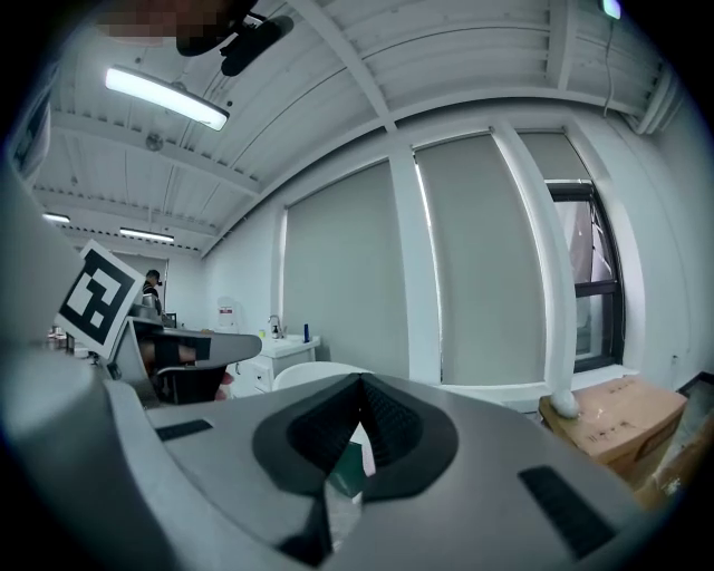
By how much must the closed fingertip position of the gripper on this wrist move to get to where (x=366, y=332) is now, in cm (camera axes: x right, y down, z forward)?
(6.8, 31.1, 132.0)

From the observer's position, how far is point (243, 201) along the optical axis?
2.352 meters

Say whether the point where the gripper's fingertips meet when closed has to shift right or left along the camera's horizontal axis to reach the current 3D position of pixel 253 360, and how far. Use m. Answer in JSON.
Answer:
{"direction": "left", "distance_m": 0.850}

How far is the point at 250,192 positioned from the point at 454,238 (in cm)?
255.1

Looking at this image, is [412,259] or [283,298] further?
[283,298]

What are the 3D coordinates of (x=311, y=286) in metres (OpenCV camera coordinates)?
(-0.516, -0.050, 1.791)

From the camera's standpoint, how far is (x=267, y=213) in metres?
2.179

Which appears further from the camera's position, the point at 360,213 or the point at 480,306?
the point at 360,213

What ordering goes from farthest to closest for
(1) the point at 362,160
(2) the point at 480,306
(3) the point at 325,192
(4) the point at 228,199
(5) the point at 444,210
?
(4) the point at 228,199, (3) the point at 325,192, (1) the point at 362,160, (5) the point at 444,210, (2) the point at 480,306

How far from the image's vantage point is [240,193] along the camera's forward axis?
2.141m

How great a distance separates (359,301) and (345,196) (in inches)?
45.12

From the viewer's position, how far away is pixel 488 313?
3.253 ft

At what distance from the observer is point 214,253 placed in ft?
11.358

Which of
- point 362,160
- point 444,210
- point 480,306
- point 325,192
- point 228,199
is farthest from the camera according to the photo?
point 228,199

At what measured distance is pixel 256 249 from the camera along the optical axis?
2218mm

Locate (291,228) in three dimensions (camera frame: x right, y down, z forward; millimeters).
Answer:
(-904, -839, 2089)

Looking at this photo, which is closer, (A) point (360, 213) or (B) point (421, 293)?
(B) point (421, 293)

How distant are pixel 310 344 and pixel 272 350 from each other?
38.2cm

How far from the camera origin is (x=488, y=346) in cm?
96.8

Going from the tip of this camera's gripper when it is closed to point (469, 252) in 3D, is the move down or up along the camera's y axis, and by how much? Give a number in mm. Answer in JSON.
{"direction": "up", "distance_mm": 330}

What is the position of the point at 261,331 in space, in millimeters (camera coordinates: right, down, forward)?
(-1166, 490, 1821)

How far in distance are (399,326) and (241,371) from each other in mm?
1506

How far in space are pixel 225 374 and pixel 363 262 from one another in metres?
1.414

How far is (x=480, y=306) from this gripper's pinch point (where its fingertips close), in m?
1.247

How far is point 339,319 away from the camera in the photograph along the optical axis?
157.4cm

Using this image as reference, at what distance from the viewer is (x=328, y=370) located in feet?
4.010

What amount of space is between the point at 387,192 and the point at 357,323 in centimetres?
125.3
